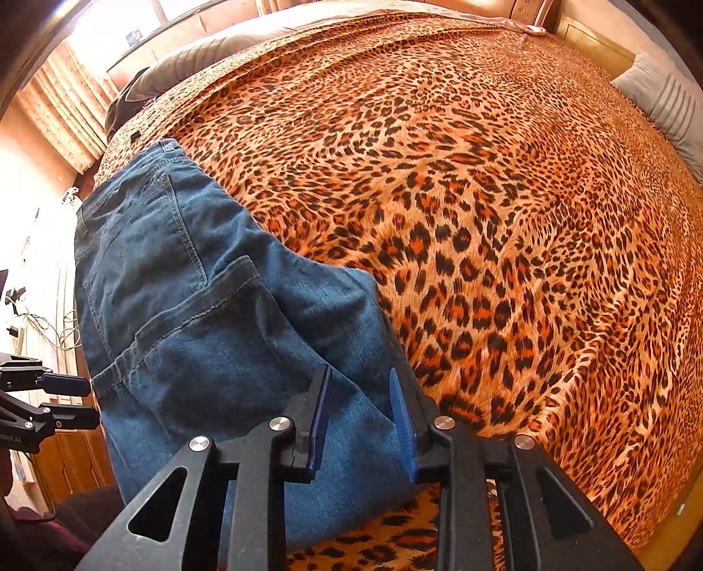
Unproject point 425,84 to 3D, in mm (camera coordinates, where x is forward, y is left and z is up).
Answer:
(261, -88, 286)

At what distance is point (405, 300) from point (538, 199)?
0.532ft

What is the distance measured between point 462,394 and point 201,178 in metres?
0.270

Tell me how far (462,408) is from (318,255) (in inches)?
5.53

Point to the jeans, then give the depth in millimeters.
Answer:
(197,307), 138 millimeters

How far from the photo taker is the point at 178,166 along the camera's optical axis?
19.6 cm

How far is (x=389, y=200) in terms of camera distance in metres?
0.199

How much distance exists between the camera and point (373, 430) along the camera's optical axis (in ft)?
0.421

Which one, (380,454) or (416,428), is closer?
(416,428)

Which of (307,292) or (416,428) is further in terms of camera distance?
(307,292)

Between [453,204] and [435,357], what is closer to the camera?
[435,357]

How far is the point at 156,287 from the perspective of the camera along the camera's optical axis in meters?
0.151

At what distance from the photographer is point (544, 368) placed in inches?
5.96

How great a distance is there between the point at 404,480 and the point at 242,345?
0.376ft

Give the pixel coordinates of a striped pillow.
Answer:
(668, 106)

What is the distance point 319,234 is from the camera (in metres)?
0.193

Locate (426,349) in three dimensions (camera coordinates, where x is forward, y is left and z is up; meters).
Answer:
(0.163, -0.042, -0.029)

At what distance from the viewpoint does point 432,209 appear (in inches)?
7.65

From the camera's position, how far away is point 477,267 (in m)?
0.177

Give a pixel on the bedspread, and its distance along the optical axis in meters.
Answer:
(483,197), 0.196 meters
